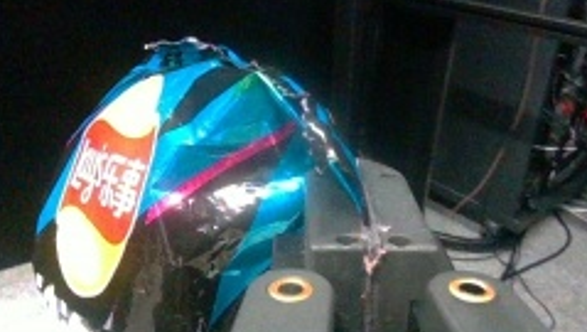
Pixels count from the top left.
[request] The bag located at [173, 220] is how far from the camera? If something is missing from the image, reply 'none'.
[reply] Approx. 10.5 cm.
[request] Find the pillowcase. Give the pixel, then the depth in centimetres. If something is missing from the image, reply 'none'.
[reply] none
